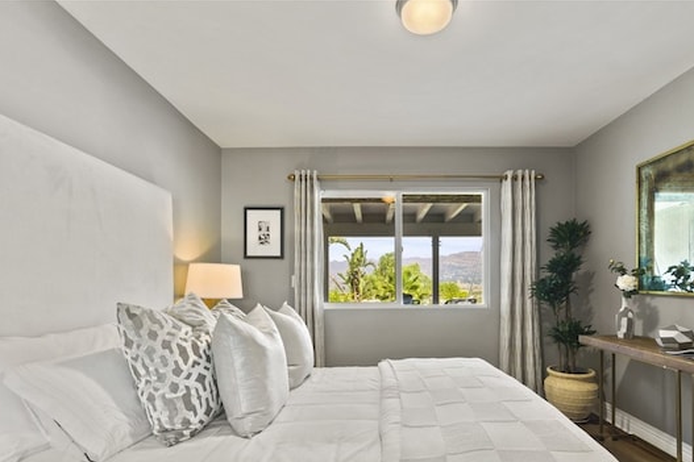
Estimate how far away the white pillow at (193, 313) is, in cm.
180.5
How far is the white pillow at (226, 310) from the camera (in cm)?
225.2
